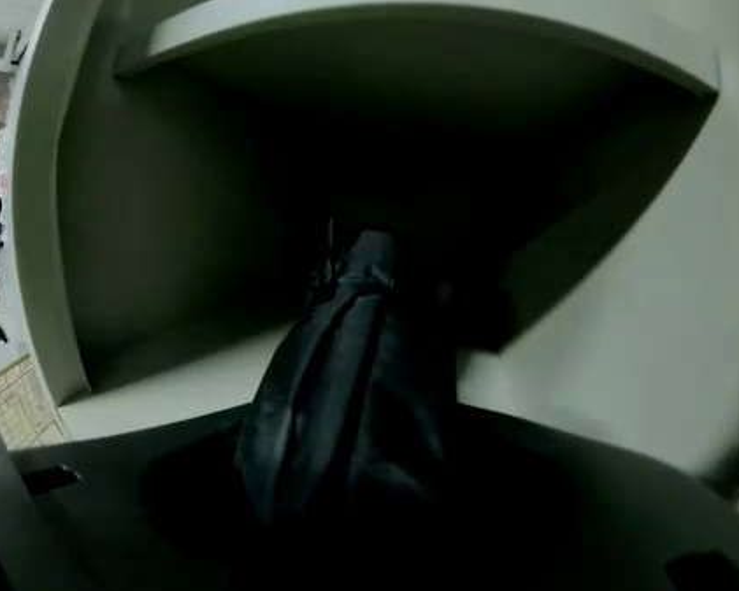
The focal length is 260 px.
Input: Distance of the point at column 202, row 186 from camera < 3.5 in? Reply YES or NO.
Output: NO
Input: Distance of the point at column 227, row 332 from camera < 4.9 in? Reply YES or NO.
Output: NO
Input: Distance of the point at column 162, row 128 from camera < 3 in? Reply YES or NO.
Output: NO
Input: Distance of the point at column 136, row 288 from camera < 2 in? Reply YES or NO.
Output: NO
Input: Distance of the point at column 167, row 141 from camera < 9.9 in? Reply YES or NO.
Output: YES
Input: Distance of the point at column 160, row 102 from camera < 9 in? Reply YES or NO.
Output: YES
